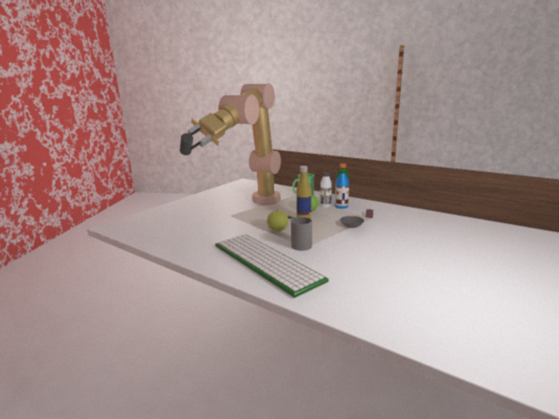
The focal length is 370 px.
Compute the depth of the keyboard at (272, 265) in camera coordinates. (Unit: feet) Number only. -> 3.7
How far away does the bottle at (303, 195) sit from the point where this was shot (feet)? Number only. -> 4.8
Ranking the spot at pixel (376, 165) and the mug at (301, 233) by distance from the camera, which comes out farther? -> spot at pixel (376, 165)
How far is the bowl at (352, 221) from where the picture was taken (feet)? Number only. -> 4.9
